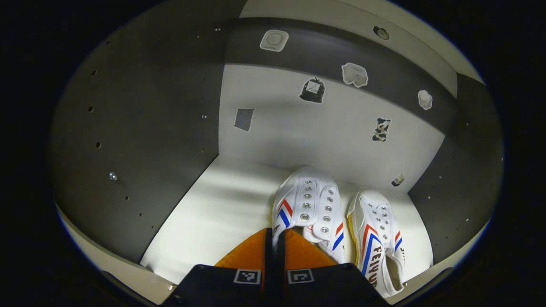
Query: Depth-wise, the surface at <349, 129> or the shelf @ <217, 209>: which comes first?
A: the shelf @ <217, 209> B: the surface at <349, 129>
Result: A
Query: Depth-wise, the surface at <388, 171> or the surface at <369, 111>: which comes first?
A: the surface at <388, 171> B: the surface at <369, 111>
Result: B
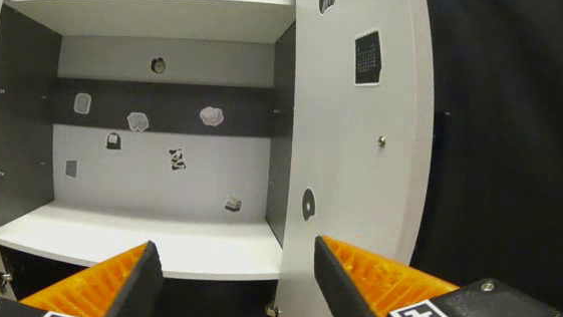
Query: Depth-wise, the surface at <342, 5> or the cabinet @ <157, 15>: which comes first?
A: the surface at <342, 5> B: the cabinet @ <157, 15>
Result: A
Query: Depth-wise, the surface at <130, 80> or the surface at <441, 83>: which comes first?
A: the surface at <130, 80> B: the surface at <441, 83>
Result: A
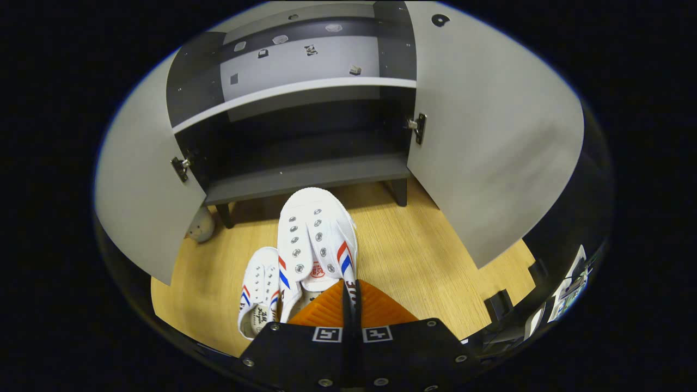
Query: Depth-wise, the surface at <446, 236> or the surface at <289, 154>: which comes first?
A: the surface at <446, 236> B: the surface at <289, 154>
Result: A
